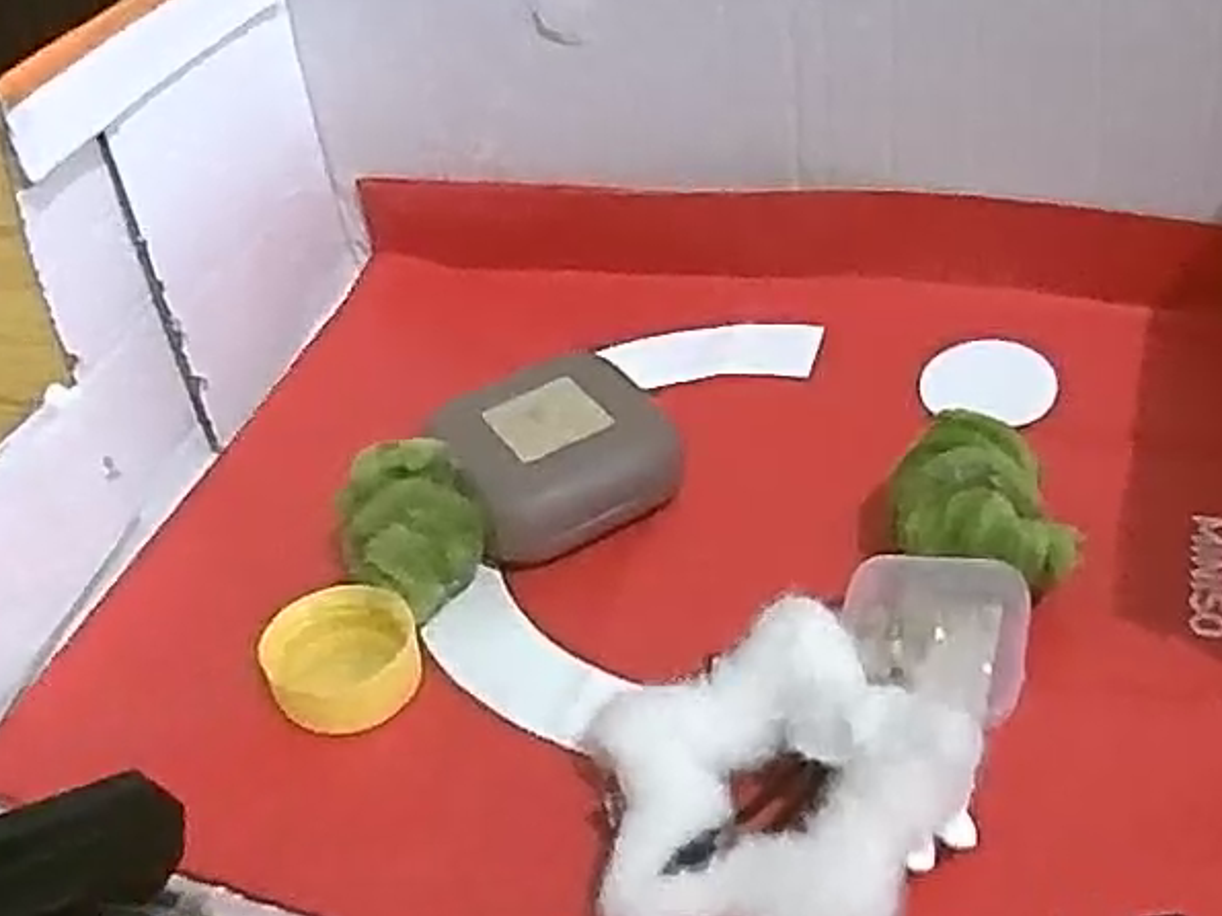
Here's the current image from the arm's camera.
Sweeping the yellow cap at 341,662 closer to the white fluffy star: fingers go on which side of the yellow cap at 341,662, right or left, in the camera view?
left
Which half of the photo could you skip when looking for the part of the cardboard box at 810,35, left or right?
left
Were the cardboard box at 810,35 exchanged with an item placed at the very middle of the picture, in which direction, right or left, would the cardboard box at 810,35 be carried?
left
Approaching the white fluffy star to sweep it apart from the yellow cap at 341,662: come at it from the left or right, in camera terms?
left
